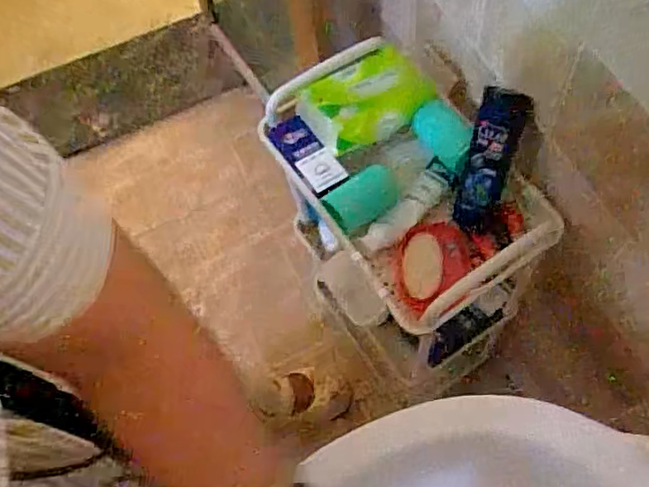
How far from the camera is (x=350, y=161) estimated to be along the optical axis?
0.79 metres

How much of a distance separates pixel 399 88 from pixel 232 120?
22.2 cm

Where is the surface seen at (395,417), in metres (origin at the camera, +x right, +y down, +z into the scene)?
(0.069, 0.164, 0.558)

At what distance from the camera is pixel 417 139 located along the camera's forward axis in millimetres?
794

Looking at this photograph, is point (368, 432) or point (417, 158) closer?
point (368, 432)

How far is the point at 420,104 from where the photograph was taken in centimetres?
78.0

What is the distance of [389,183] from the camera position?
2.565 ft

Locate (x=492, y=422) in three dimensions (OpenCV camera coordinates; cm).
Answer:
(15.6, 16.5, 53.5)

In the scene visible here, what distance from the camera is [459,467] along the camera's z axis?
54.1cm

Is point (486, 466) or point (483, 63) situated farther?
point (483, 63)

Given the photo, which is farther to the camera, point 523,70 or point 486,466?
point 523,70

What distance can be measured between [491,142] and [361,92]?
0.582 feet

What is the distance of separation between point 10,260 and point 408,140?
0.59m

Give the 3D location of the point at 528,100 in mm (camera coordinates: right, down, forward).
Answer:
(244, -171, 679)

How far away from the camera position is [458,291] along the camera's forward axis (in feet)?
2.20

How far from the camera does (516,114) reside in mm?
690

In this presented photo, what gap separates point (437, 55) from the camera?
767mm

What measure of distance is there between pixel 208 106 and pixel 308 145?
0.451 ft

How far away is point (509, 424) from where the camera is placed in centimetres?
52.9

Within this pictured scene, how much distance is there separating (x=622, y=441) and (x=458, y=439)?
0.14 m

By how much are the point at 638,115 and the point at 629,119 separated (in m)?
0.01
